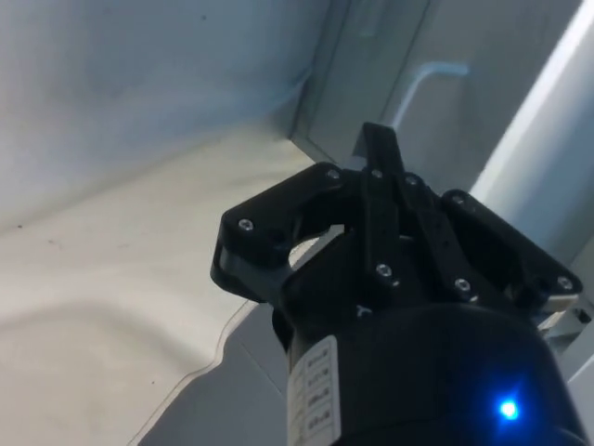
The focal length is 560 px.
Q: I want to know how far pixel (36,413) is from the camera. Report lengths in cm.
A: 61.0 centimetres
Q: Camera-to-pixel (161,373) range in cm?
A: 72.6 centimetres
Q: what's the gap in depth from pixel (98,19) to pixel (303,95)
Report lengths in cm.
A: 17.8 centimetres
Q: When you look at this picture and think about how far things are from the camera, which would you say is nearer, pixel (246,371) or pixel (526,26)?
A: pixel (526,26)
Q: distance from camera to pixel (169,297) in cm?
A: 63.5 centimetres
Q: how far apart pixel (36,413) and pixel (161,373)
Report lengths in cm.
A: 15.7 centimetres
